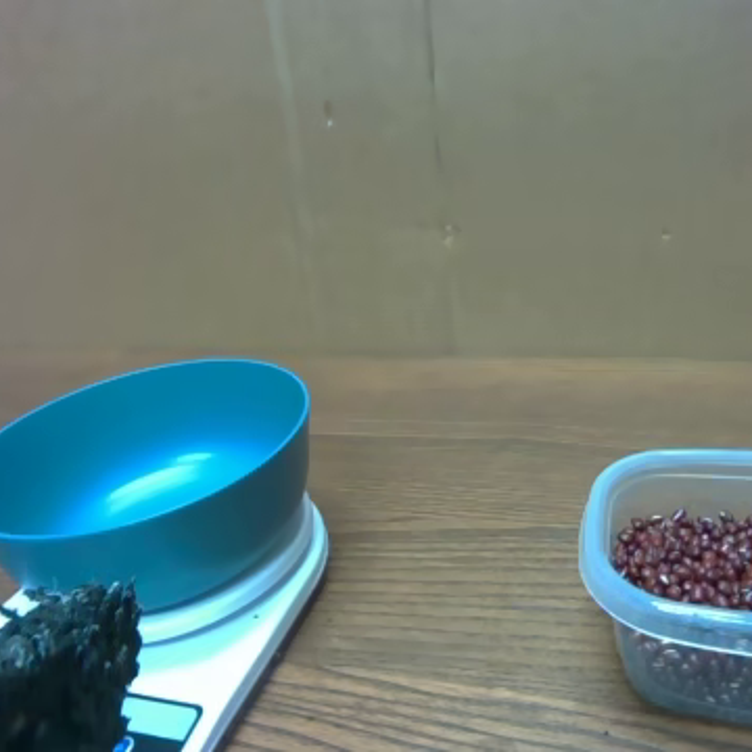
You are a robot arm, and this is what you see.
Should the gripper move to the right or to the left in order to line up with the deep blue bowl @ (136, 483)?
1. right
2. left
2

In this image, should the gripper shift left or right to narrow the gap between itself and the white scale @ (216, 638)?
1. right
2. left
2

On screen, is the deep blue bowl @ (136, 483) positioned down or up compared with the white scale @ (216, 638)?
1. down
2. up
2

